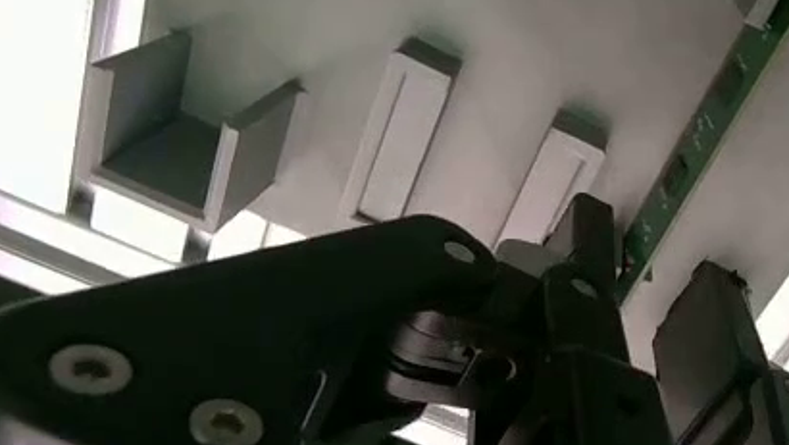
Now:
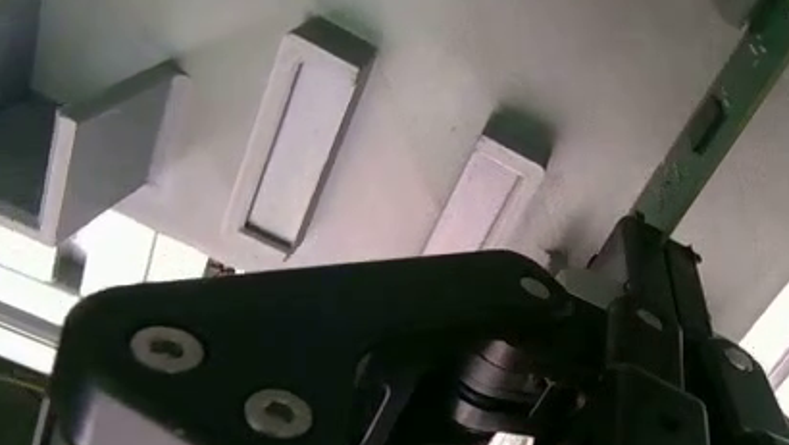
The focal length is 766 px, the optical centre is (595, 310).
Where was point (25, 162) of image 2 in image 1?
[185, 167]
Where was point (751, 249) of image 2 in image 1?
[778, 215]
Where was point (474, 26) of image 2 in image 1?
[543, 38]
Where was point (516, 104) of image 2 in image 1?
[578, 101]
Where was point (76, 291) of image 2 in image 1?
hidden
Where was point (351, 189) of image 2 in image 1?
[441, 180]
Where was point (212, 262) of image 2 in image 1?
hidden
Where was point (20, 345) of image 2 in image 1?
hidden
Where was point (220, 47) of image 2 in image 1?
[335, 66]
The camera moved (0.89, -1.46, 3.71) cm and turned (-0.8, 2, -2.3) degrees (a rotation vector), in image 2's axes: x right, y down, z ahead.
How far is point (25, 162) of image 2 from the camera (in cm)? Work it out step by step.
Same point in image 1: (185, 167)
Lens distortion: too large to triangulate
Estimated depth ≈ 17.3 cm
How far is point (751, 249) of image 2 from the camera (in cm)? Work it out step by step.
Same point in image 1: (778, 215)
Lens distortion: small
Without the rotation = (778, 215) rotated by (0.8, -2, 2.3) degrees = (754, 212)
Disparity in y = 212 − 249 = -37 px
Pixels from centre = 212 − 310 = -98 px
Depth = (focal length × move down − pixels from centre × move ahead) ÷ disparity = (766 × (-1.46) − (-98) × 3.71) ÷ (-37) = (-1118.36 − (-363.58)) ÷ (-37) = -754.78 ÷ (-37) = 20.4 cm
